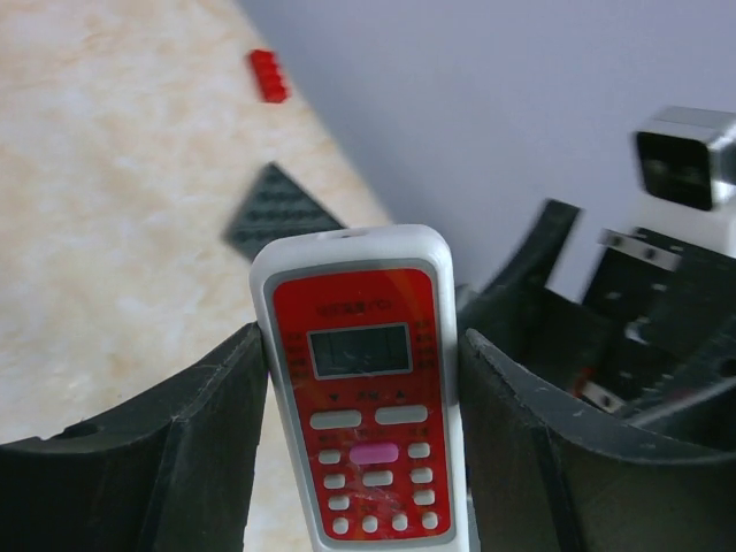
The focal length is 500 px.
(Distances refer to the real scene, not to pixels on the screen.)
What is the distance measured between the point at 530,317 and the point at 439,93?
1.513 ft

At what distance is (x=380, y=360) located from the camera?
13.6 cm

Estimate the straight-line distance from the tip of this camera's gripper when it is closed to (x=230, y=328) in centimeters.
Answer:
36.2

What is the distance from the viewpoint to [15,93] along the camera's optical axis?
407mm

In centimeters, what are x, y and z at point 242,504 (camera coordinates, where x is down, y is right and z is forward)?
(5.2, -2.9, 11.2)

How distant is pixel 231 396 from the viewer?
103 mm

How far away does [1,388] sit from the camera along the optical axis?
1.107 feet

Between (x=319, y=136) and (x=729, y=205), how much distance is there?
1.748 ft

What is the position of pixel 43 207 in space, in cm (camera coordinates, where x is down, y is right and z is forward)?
(-5.5, -26.3, 39.4)

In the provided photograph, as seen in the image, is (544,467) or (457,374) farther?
(457,374)

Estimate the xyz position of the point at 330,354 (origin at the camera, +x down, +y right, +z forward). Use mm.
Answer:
(21, -10, 135)

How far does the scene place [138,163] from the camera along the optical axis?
46.9 centimetres

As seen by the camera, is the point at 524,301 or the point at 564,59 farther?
the point at 564,59

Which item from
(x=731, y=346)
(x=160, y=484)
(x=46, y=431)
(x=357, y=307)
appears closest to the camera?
(x=160, y=484)

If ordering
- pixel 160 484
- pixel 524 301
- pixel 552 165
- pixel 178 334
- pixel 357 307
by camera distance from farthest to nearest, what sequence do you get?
pixel 552 165
pixel 178 334
pixel 524 301
pixel 357 307
pixel 160 484

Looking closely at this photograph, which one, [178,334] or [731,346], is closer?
[731,346]

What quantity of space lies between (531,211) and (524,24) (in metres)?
0.24

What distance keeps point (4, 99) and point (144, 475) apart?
0.47 meters

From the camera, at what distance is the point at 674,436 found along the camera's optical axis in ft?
0.65

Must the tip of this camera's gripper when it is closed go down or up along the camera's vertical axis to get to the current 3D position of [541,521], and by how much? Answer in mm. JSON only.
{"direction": "down", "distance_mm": 18}

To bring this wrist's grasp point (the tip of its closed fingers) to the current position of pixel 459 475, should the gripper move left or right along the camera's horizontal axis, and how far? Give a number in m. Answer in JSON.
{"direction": "right", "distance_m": 0.030}

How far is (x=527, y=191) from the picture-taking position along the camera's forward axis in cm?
68.8

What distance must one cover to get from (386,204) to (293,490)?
1.395 ft

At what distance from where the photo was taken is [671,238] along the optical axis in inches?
9.89

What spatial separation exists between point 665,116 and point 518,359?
14.9 centimetres

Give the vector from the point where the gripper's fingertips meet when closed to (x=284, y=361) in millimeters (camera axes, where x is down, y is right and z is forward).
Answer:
(4, -20, -13)

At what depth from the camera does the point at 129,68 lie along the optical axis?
49.5cm
